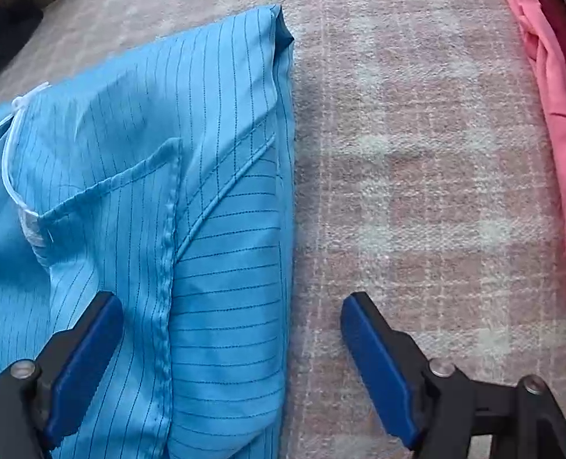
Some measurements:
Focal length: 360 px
Give me the depth of the point at (x=406, y=243).
13.4 centimetres.
Can you measure the point at (x=421, y=131) to the point at (x=433, y=18)?
7.6 centimetres.
Which one is closer to the lens, the point at (x=421, y=131) or the point at (x=492, y=330), in this image?
The point at (x=492, y=330).
What is the distance between the camera and the point at (x=234, y=193)?
11.7 centimetres.
